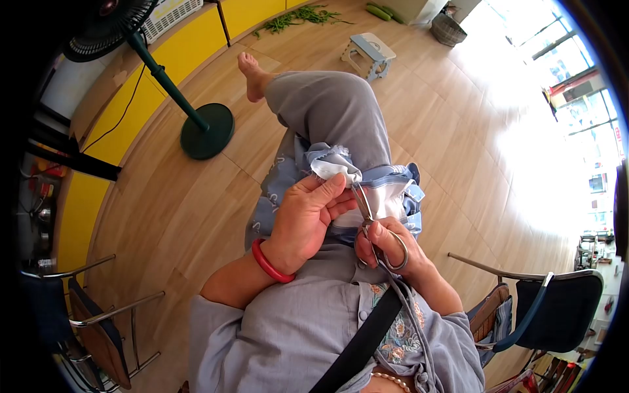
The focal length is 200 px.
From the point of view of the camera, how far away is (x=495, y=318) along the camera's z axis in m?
0.452

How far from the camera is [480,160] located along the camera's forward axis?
1.041 meters

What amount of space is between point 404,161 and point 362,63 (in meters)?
0.620

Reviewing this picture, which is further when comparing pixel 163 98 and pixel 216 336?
pixel 163 98

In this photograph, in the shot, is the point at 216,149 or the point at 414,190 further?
the point at 216,149

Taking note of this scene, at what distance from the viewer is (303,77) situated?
0.314 metres

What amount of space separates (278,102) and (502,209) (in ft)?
5.258

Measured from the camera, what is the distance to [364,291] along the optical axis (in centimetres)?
23.7

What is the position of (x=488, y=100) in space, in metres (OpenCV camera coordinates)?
(1.473, -0.979, 1.128)

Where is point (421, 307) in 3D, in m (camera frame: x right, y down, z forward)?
(0.134, 0.136, 0.230)

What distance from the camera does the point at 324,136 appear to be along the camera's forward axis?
31.8 cm

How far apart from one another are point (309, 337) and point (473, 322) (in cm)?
61.1

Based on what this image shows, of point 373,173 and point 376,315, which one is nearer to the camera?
point 376,315

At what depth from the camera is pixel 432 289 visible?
0.262m

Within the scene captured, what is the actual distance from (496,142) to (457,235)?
914 millimetres

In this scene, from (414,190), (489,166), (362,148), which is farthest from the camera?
(489,166)

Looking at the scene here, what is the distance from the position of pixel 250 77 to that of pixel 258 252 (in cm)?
55.1

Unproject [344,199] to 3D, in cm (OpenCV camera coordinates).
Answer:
(2.7, -1.3, 26.2)

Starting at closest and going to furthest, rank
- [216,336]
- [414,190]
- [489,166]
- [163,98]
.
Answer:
1. [216,336]
2. [414,190]
3. [163,98]
4. [489,166]

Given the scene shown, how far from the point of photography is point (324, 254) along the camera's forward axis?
0.300 metres

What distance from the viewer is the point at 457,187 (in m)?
0.999

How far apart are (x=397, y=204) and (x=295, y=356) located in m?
0.273

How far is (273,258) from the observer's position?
0.746 ft
